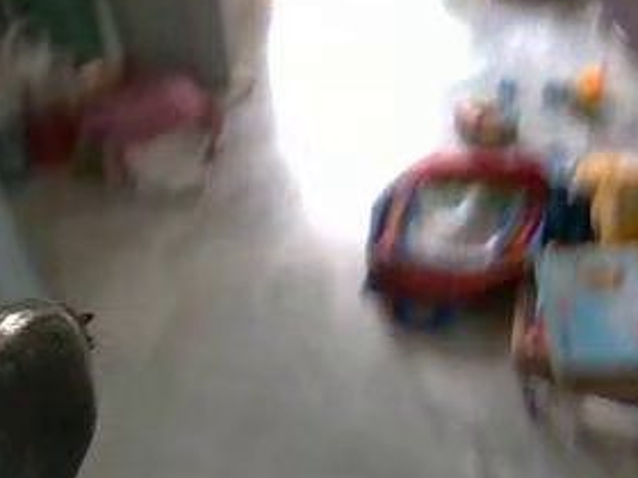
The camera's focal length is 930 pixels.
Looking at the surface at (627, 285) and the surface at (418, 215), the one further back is the surface at (418, 215).
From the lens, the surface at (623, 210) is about 1.3m away.
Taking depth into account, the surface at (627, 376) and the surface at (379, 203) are 0.5m apart.
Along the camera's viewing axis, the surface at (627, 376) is 1.0m out.
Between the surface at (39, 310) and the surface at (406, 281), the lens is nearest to the surface at (39, 310).
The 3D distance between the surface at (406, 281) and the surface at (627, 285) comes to 0.3m.
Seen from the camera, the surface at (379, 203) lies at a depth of 1.4m.
